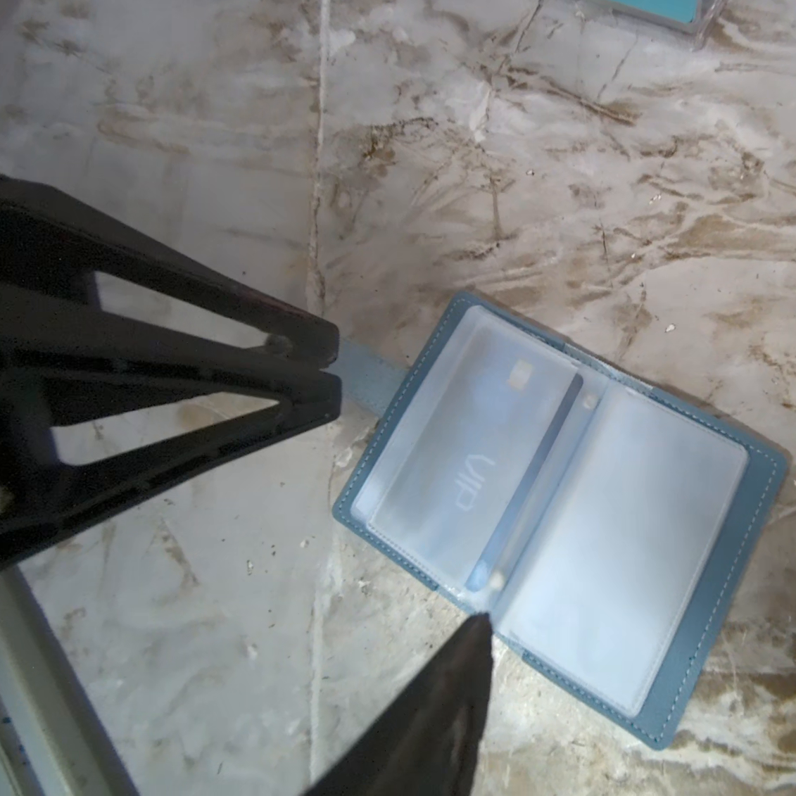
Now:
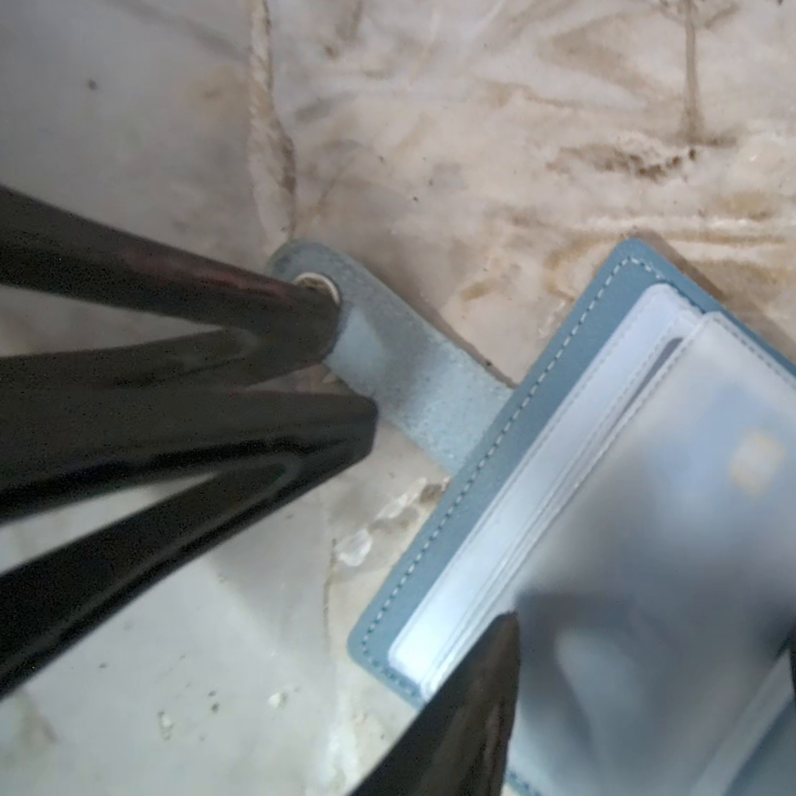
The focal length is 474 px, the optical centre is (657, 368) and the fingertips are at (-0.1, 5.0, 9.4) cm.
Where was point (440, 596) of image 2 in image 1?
[379, 467]
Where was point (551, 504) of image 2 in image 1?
[426, 412]
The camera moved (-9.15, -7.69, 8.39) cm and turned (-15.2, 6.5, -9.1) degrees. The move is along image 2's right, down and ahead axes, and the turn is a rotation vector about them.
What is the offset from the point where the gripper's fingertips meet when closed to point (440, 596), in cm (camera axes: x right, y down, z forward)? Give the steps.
In image 1: (379, 467)
Lens distortion: small
Without the rotation = (379, 467) rotated by (15.2, -6.5, 9.1) degrees = (301, 290)
Parallax in y = 290 - 596 = -306 px
Pixels from centre = 290 - 368 = -78 px
Depth = (focal length * move down - pixels from centre * move ahead) / parallax = (474 * (-7.69) - (-78) * 8.39) / (-306) = (-3645.06 - (-654.42)) / (-306) = -2990.64 / (-306) = 9.8 cm
Right of the camera: about -4.5 cm
Down from the camera: about 4.4 cm
Offset = (right, down, depth) - fingertips = (-4.5, 4.4, 9.8) - (-0.1, 5.0, 9.4) = (-4.4, -0.6, 0.4) cm
Between the fingers? maybe
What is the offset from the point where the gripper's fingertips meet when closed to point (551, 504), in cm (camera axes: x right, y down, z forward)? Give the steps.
In image 1: (426, 412)
Lens distortion: small
Without the rotation = (426, 412) rotated by (15.2, -6.5, 9.1) degrees = (355, 239)
Parallax in y = 239 - 504 = -265 px
Pixels from centre = 239 - 368 = -129 px
Depth = (focal length * move down - pixels from centre * move ahead) / parallax = (474 * (-7.69) - (-129) * 8.39) / (-265) = (-3645.06 - (-1082.31)) / (-265) = -2562.75 / (-265) = 9.7 cm
Right of the camera: about -2.2 cm
Down from the camera: about 2.6 cm
Offset = (right, down, depth) - fingertips = (-2.2, 2.6, 9.7) - (-0.1, 5.0, 9.4) = (-2.1, -2.4, 0.3) cm
Between the fingers? no
